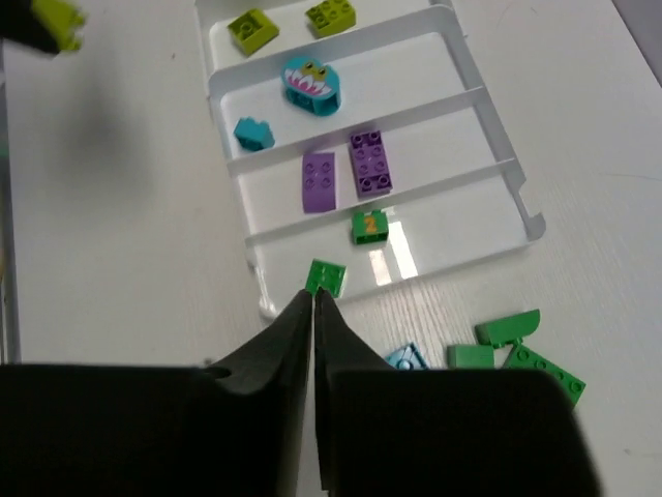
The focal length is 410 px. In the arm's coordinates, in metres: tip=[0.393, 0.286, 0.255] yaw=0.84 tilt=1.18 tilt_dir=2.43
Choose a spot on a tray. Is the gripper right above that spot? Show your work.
Tray: at (445, 136)
Spot straight below the gripper: (338, 346)
Gap right in the image ≈ 0.110 m
Gap up in the image ≈ 0.210 m
Image right, in the arm's axes = (cos(yaw), sin(yaw)) = (cos(0.84), sin(0.84)) = (0.667, 0.745)
Image up, in the arm's axes = (-sin(yaw), cos(yaw)) = (-0.745, 0.667)
Move = gap right * image right + gap up * image up = 0.110 * (0.667, 0.745) + 0.210 * (-0.745, 0.667) = (-0.083, 0.222) m
Target = tip + move = (0.393, 0.286) + (-0.083, 0.222) = (0.310, 0.508) m
Length of the move = sqrt((-0.083)^2 + 0.222^2) = 0.237 m
Lined up (within 0.02 m)? 0.237 >= 0.02, so no
